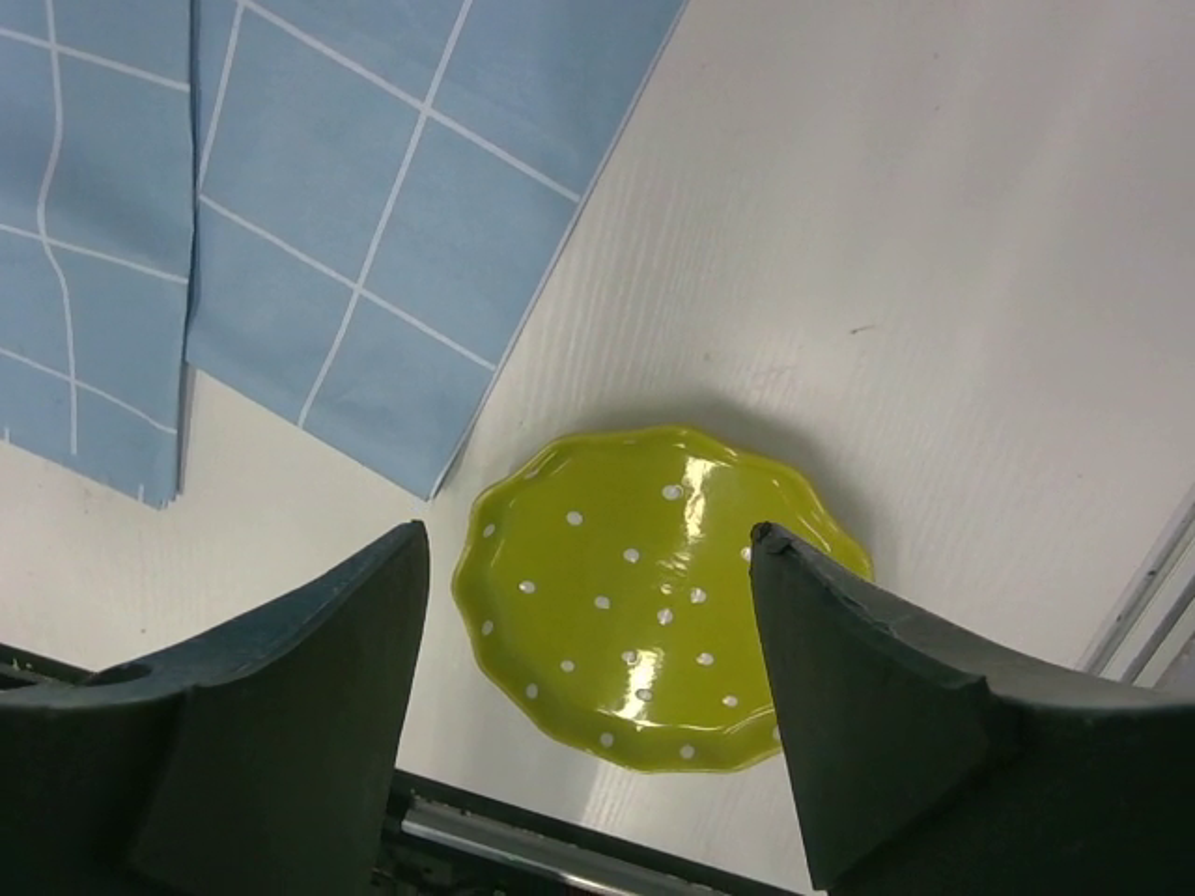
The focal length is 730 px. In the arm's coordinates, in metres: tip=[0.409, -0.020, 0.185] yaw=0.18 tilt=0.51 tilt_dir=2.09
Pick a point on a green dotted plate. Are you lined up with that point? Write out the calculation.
Green dotted plate: pixel (604, 588)
Going straight down, the gripper lands at: (664, 332)
Offset right in the picture ~ -0.024 m
Offset up in the picture ~ -0.125 m
Picture right, in the arm's axes = (cos(yaw), sin(yaw)) = (cos(0.18), sin(0.18)) = (0.984, 0.179)
Picture up, in the arm's axes = (-sin(yaw), cos(yaw)) = (-0.179, 0.984)
Move = offset right * picture right + offset up * picture up = -0.024 * (0.984, 0.179) + (-0.125) * (-0.179, 0.984) = (-0.001, -0.127) m
Target = tip + move = (0.409, -0.020) + (-0.001, -0.127) = (0.408, -0.147) m
Length of the move = sqrt((-0.001)**2 + (-0.127)**2) = 0.127 m
Lined up (within 0.02 m)? 0.127 >= 0.02, so no
